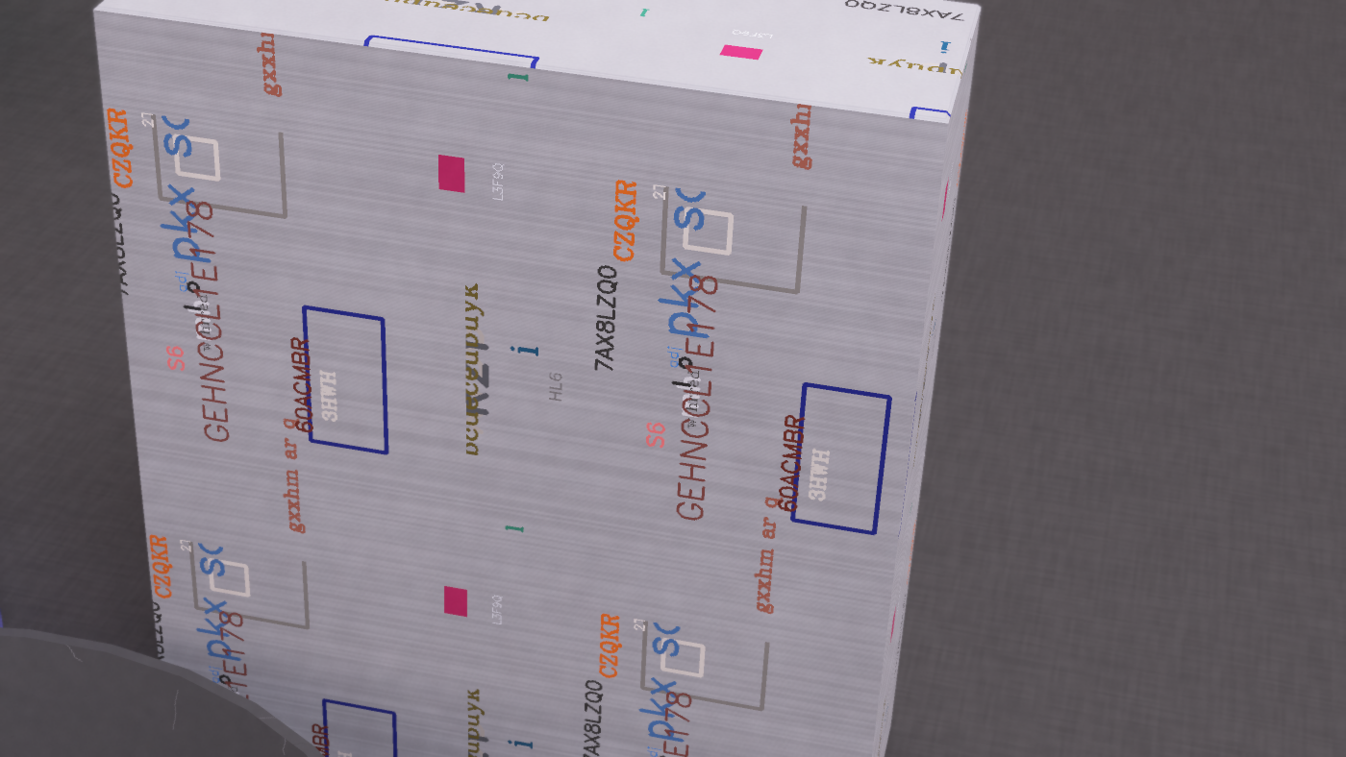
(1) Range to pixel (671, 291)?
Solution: Roughly 44.7 centimeters.
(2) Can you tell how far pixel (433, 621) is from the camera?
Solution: Roughly 50.6 centimeters.
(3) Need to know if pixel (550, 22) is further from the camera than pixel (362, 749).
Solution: No.
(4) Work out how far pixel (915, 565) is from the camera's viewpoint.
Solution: Roughly 63.2 centimeters.
